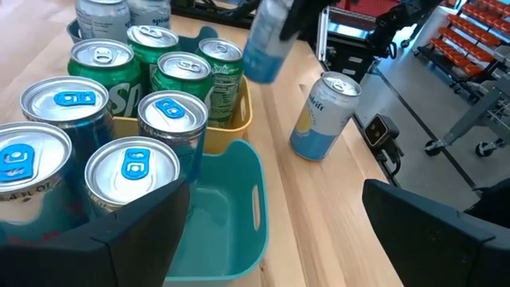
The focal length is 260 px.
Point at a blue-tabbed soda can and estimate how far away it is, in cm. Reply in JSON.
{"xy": [331, 103], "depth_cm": 32.9}
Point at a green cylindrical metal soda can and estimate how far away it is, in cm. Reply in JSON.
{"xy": [153, 41], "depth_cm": 29.7}
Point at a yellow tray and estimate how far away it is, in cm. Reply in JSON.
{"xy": [220, 136], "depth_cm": 29.3}
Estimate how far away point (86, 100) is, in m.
0.19
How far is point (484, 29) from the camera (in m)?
3.23
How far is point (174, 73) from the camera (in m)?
0.26
